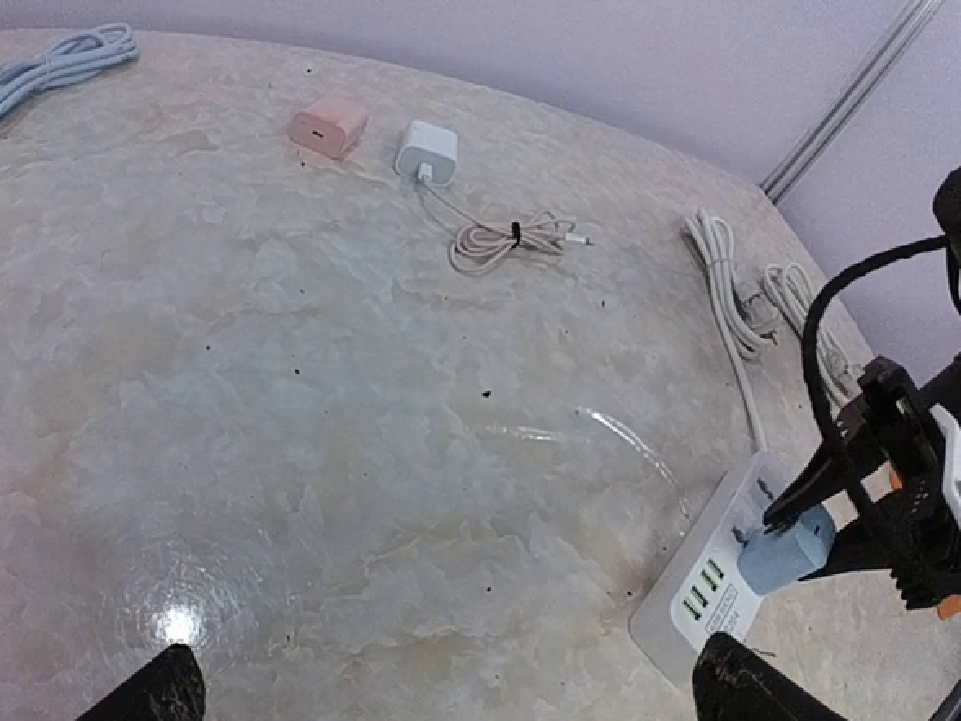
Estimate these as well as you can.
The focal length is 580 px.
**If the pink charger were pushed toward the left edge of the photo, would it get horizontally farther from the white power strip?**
yes

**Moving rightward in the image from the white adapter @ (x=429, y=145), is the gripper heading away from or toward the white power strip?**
toward

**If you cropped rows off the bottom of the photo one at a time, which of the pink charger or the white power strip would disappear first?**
the white power strip

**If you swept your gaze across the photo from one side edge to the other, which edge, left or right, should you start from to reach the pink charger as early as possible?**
left

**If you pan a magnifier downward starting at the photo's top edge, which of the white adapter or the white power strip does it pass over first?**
the white adapter

